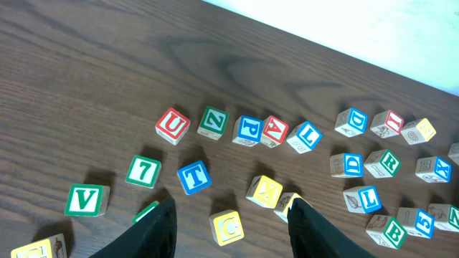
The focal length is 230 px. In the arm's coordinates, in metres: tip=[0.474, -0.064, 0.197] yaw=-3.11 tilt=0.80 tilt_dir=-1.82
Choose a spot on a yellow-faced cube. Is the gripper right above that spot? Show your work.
Yellow-faced cube: at (265, 189)
Where the gripper would land: (185, 204)
Error right in the picture ≈ 0.091 m
Error up in the picture ≈ 0.018 m
Picture right, in the arm's axes = (cos(yaw), sin(yaw)) = (cos(-3.11), sin(-3.11)) = (-1.000, -0.032)
Picture up, in the arm's axes = (-sin(yaw), cos(yaw)) = (0.032, -1.000)
Move = error right × picture right + error up × picture up = 0.091 × (-1.000, -0.032) + 0.018 × (0.032, -1.000) = (-0.090, -0.021) m
New position = tip + move = (0.474, -0.064) + (-0.090, -0.021) = (0.384, -0.085) m
Length of the move = √((-0.090)² + (-0.021)²) = 0.092 m
Lined up (within 0.02 m)? 0.092 ≥ 0.02, so no
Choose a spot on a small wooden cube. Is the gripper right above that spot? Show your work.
Small wooden cube: at (225, 221)
Where the gripper would land: (185, 204)
Error right in the picture ≈ 0.042 m
Error up in the picture ≈ -0.017 m
Picture right, in the arm's axes = (cos(yaw), sin(yaw)) = (cos(-3.11), sin(-3.11)) = (-1.000, -0.032)
Picture up, in the arm's axes = (-sin(yaw), cos(yaw)) = (0.032, -1.000)
Move = error right × picture right + error up × picture up = 0.042 × (-1.000, -0.032) + (-0.017) × (0.032, -1.000) = (-0.043, 0.016) m
New position = tip + move = (0.474, -0.064) + (-0.043, 0.016) = (0.431, -0.048) m
Length of the move = √((-0.043)² + 0.016²) = 0.046 m
Lined up (within 0.02 m)? 0.046 ≥ 0.02, so no
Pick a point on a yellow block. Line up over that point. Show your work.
Yellow block: at (424, 127)
Where the gripper would land: (185, 204)
Error right in the picture ≈ 0.369 m
Error up in the picture ≈ 0.117 m
Picture right, in the arm's axes = (cos(yaw), sin(yaw)) = (cos(-3.11), sin(-3.11)) = (-1.000, -0.032)
Picture up, in the arm's axes = (-sin(yaw), cos(yaw)) = (0.032, -1.000)
Move = error right × picture right + error up × picture up = 0.369 × (-1.000, -0.032) + 0.117 × (0.032, -1.000) = (-0.365, -0.129) m
New position = tip + move = (0.474, -0.064) + (-0.365, -0.129) = (0.109, -0.193) m
Length of the move = √((-0.365)² + (-0.129)²) = 0.387 m
Already lined up (within 0.02 m)? 0.387 ≥ 0.02, so no
